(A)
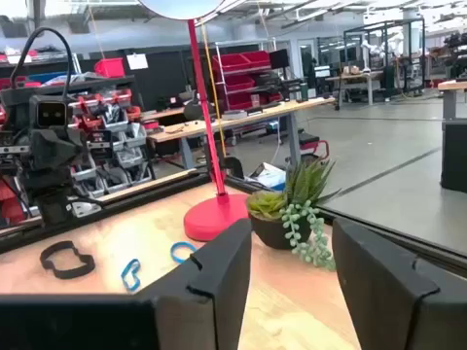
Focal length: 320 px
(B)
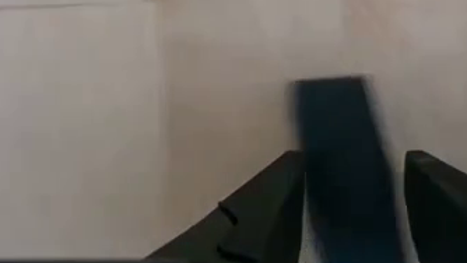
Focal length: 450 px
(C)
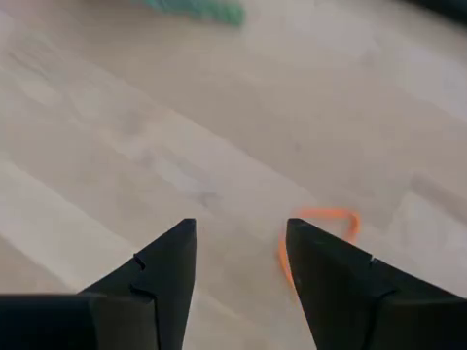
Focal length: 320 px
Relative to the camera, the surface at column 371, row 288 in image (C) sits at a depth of 0.06 m.
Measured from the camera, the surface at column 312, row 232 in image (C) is 0.09 m away.
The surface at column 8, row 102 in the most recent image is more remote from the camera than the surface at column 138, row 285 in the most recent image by 0.17 m.
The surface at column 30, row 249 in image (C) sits 0.21 m from the camera.
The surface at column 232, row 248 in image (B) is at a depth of 0.06 m.
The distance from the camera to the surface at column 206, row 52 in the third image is 0.24 m.
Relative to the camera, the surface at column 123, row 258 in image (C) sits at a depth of 0.21 m.
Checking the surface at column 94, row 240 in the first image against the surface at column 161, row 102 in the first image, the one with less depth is the surface at column 94, row 240 in the first image.
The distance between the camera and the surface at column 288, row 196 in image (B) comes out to 0.08 m.
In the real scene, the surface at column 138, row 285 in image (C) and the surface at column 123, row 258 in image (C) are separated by 0.16 m, point to point.
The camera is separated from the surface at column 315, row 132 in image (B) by 0.11 m.
